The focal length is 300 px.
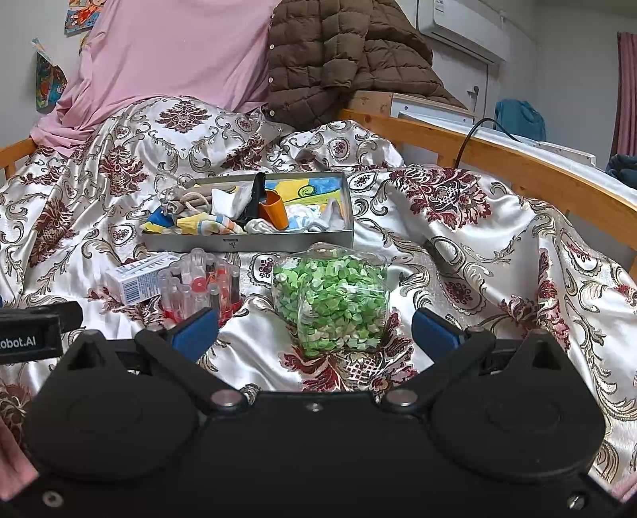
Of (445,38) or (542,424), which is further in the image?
(445,38)

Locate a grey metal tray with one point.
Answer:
(247, 242)

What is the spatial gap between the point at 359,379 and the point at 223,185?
543mm

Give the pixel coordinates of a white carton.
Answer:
(137, 279)

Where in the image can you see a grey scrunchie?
(171, 203)

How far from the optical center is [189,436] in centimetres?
4.2

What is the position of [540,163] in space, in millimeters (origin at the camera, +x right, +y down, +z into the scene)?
(431, -160, 441)

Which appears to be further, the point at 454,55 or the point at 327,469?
the point at 454,55

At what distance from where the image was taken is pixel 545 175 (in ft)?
1.437

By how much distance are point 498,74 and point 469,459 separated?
103.28 inches

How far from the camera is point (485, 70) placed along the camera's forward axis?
5.634ft

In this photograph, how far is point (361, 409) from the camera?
54 millimetres

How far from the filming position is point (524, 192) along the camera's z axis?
50.3cm

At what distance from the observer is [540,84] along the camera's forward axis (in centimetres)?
181.1

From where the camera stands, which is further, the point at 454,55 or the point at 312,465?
the point at 454,55

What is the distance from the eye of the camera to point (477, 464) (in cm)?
3.4

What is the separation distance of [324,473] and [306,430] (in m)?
0.011

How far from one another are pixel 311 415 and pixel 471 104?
7.800 feet

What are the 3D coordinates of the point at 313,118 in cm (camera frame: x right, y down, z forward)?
(-2.3, -53.0, 115.7)

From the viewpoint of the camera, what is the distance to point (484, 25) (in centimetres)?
136.6
